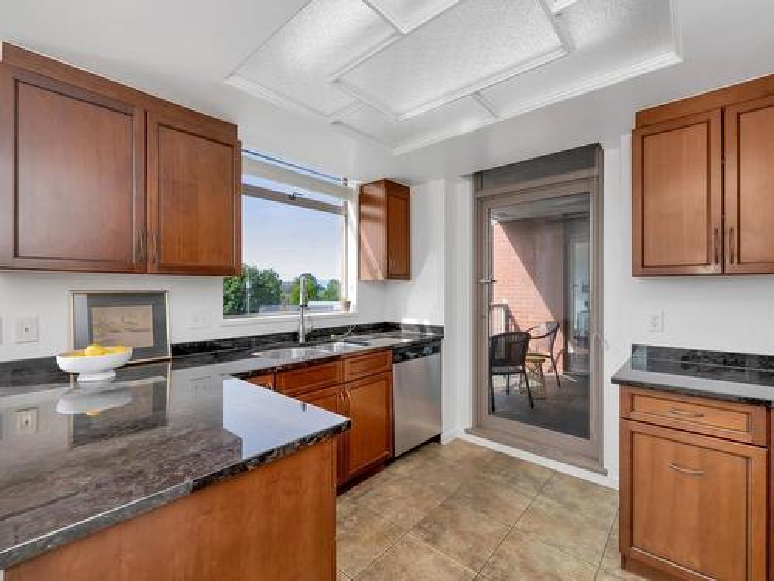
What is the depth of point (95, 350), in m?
1.626
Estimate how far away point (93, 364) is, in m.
1.610
